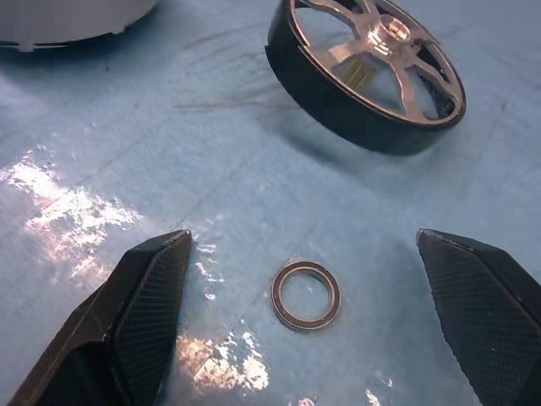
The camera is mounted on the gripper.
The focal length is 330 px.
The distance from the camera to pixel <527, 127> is 16.6 cm.
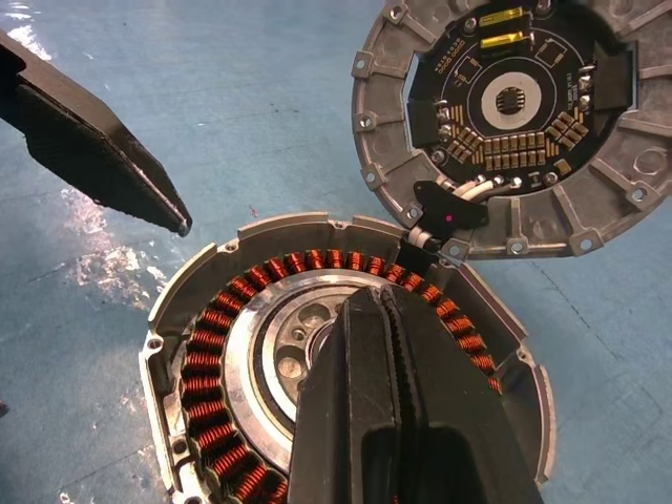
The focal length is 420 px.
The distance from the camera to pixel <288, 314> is 10.7 cm.
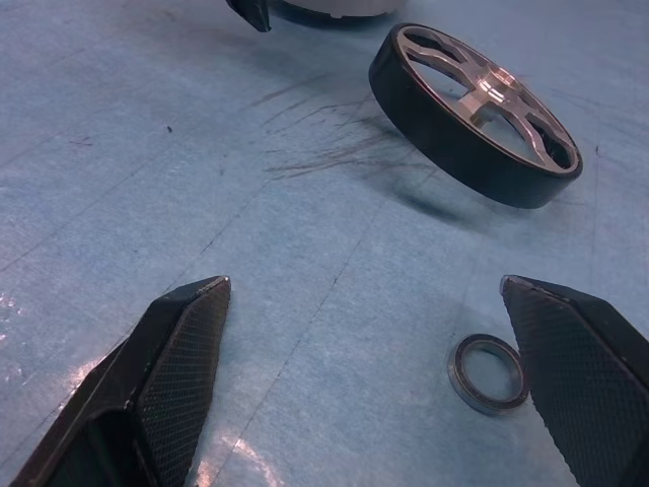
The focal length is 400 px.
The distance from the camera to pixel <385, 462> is 9.2 cm.
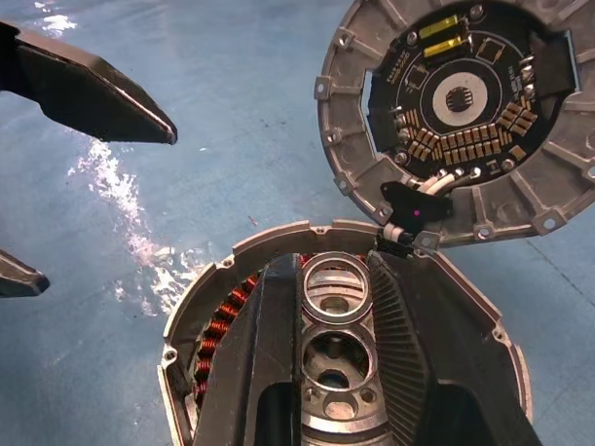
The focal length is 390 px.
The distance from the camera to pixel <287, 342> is 6.5 cm.
